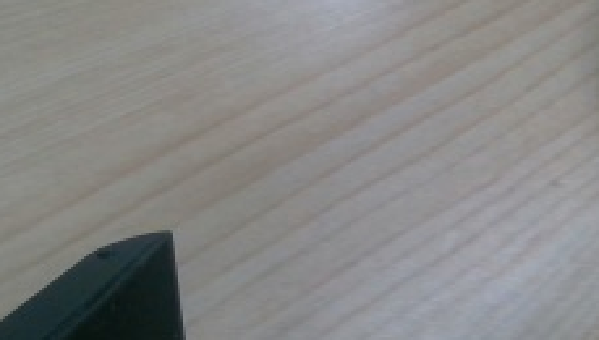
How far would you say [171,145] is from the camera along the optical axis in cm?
15.4

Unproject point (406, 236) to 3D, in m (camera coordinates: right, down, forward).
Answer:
(0.026, 0.016, 0.133)

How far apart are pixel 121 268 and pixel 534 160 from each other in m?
0.108

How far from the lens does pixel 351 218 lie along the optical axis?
0.137 m

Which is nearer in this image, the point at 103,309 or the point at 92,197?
the point at 103,309

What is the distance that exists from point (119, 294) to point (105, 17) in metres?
0.132

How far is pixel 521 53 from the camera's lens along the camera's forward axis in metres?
0.166

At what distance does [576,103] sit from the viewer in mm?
153

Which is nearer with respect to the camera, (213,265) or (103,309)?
(103,309)

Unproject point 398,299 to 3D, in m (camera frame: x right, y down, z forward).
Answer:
(0.022, 0.029, 0.123)

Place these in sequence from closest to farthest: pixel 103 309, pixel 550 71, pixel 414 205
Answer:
pixel 103 309
pixel 414 205
pixel 550 71

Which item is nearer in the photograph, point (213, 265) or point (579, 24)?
point (213, 265)

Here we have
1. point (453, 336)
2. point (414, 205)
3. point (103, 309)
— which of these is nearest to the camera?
point (103, 309)

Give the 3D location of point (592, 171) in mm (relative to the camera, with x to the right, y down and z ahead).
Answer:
(76, 0, 140)

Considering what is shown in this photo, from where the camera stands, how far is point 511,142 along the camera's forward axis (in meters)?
0.147

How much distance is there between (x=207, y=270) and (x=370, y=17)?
0.313 ft

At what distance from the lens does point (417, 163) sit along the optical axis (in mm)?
145

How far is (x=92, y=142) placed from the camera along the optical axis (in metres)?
0.157

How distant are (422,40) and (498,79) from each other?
2.6 centimetres

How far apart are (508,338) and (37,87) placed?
0.463ft

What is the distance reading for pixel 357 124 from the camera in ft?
0.507

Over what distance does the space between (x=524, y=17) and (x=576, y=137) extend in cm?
4.9

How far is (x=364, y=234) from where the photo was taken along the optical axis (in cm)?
13.4
